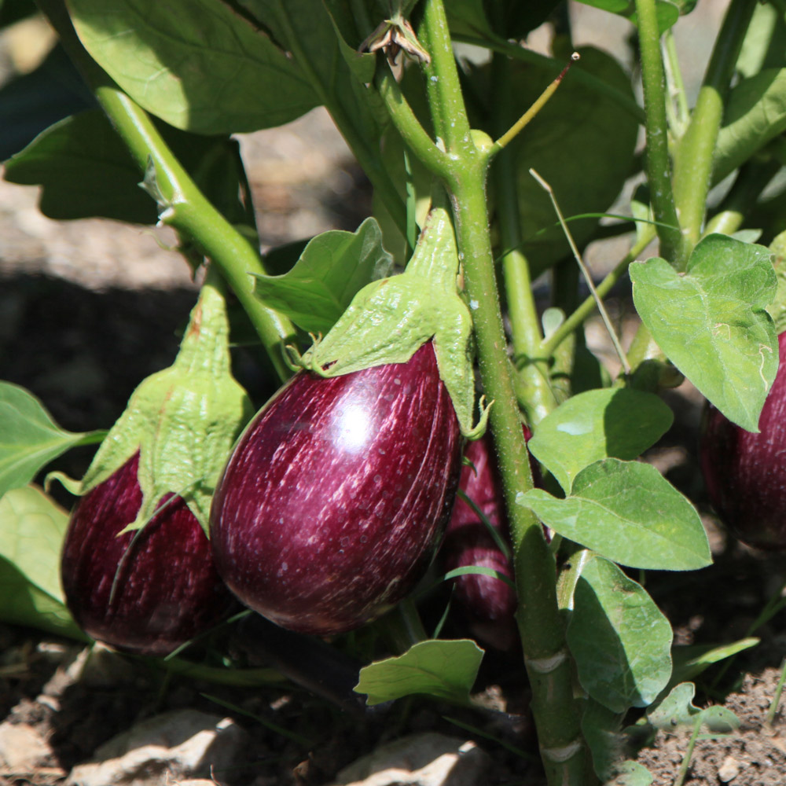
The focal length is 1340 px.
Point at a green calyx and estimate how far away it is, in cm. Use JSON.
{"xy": [178, 420], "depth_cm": 53.7}
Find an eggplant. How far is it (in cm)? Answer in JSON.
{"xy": [339, 495], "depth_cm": 47.3}
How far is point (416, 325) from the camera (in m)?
0.490
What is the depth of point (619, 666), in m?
0.481
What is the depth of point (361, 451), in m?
0.476
